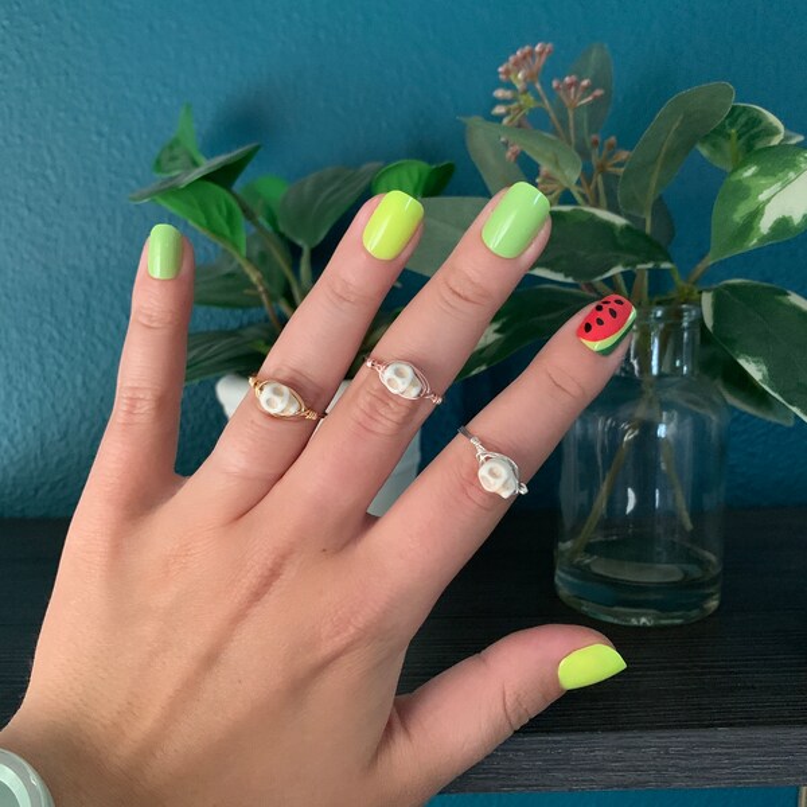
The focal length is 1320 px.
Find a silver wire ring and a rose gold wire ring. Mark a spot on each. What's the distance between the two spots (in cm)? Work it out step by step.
Silver wire ring: pixel (495, 470), depth ≈ 31.2 cm
Rose gold wire ring: pixel (404, 379), depth ≈ 31.2 cm
Gap in the image plane ≈ 3.0 cm
Depth gap = 31.2 − 31.2 = 0.0 cm
Straight-line distance = √(gap in the image plane² + depth gap²) = √(3.0² + 0.0²) = 3.0 cm
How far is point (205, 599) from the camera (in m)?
0.320
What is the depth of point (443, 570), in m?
0.315
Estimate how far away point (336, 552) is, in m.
0.319
